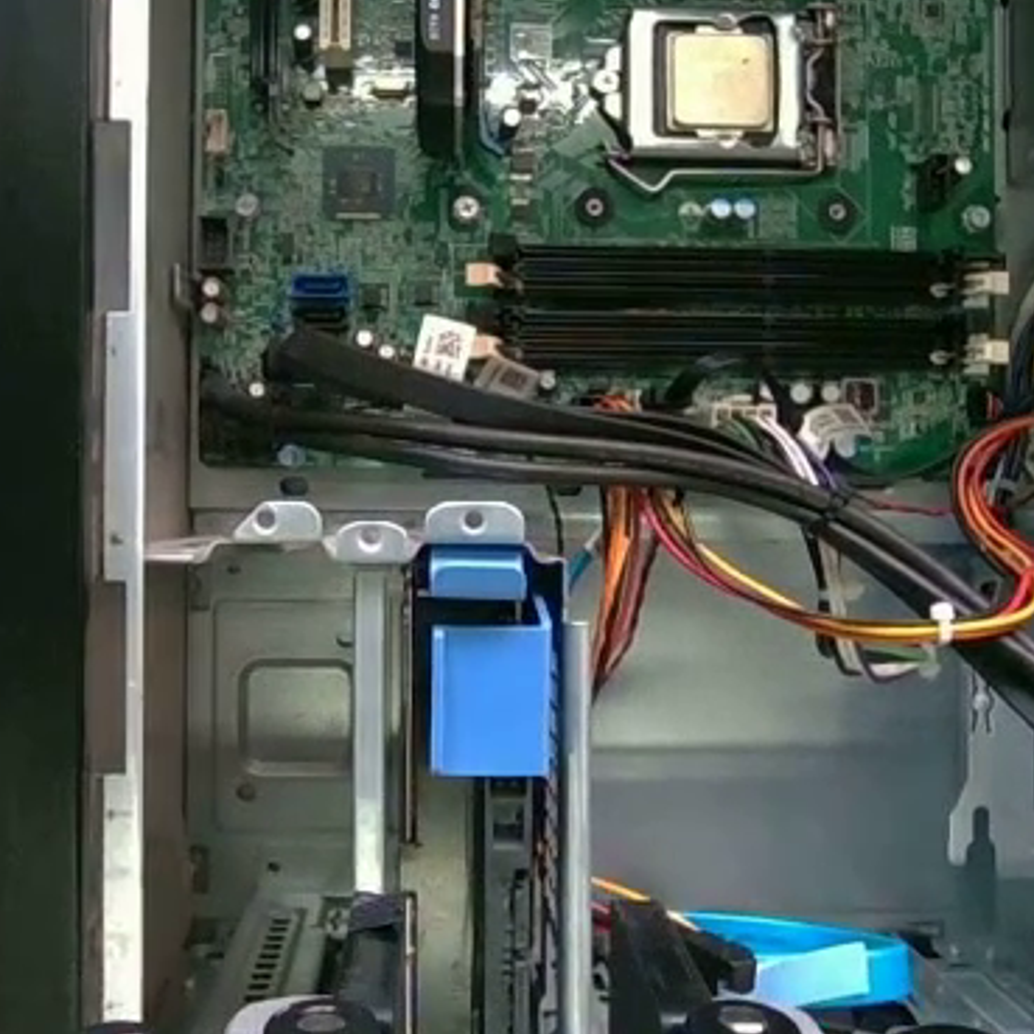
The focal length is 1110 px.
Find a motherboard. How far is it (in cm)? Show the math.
Location: (589, 105)
Edges: (200, 142), (993, 142)
Span in pixels = 993 − 200 = 793 px
Actual span ≈ 24.3 cm
Distance = focal length × actual span ÷ span in pixels = 1110 × 24.3 ÷ 793 = 34.0 cm
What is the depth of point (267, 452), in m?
0.326
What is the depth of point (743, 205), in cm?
33.2
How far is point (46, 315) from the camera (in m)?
0.175
